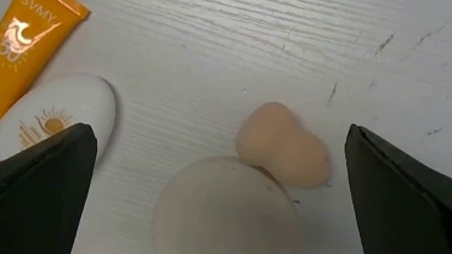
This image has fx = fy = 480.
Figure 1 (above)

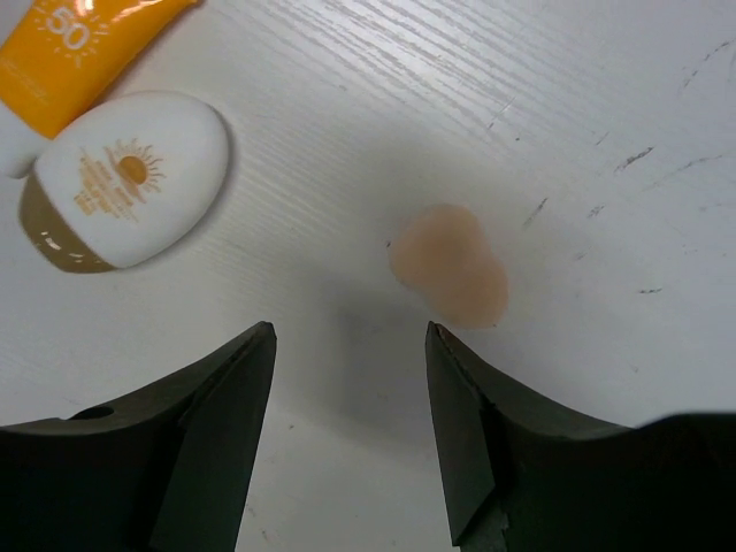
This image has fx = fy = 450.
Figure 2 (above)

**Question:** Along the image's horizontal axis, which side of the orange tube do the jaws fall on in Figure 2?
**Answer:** Right.

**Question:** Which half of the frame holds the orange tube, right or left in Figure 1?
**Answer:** Left.

